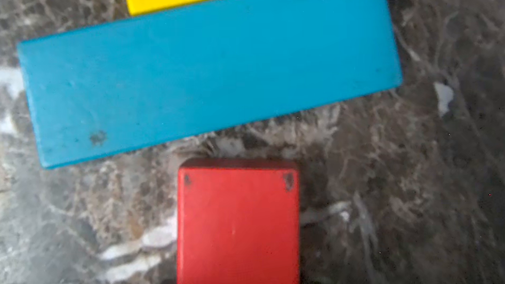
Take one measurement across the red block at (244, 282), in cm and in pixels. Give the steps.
Physical size: about 2.9 cm
Endpoints: (176, 282), (299, 282)
Apparent size = 299 - 176 = 123 px
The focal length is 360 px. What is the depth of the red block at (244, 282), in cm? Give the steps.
Distance from the camera = focal length * physical size / apparent size = 360 * 2.9 / 123 = 8.5 cm
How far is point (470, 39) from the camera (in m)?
0.106
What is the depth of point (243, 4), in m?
0.087
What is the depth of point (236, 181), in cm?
8.5
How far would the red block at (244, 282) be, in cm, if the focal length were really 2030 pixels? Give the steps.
Distance from the camera = focal length * physical size / apparent size = 2030 * 2.9 / 123 = 47.9 cm
